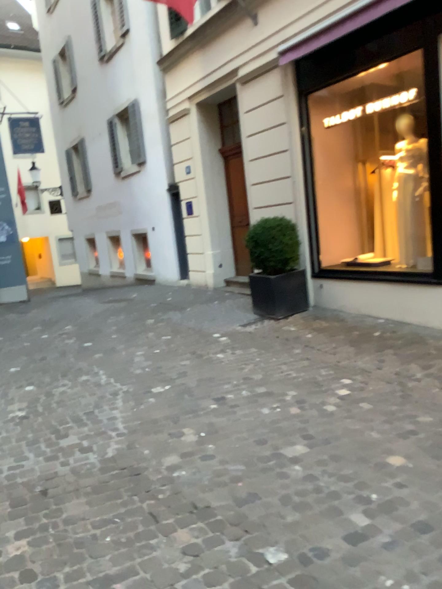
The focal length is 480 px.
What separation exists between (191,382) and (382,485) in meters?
2.13

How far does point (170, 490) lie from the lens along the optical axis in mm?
2617

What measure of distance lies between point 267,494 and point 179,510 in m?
0.47

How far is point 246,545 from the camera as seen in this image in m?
2.15

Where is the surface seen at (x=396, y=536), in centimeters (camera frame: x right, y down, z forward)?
(80, 112, 218)

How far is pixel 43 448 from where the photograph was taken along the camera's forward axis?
3156 millimetres

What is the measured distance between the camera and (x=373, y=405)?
369 centimetres

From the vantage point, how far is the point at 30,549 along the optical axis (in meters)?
2.17

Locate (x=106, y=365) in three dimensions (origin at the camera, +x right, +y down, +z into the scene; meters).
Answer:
(-1.18, 0.80, 4.98)

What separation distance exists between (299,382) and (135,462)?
1810mm

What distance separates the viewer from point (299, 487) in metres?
2.59

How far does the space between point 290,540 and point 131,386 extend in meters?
2.42

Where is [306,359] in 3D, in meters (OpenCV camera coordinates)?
(0.88, 0.73, 4.94)

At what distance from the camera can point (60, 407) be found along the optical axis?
3.86m

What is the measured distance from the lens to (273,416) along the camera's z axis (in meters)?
3.54

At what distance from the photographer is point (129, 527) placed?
231 cm
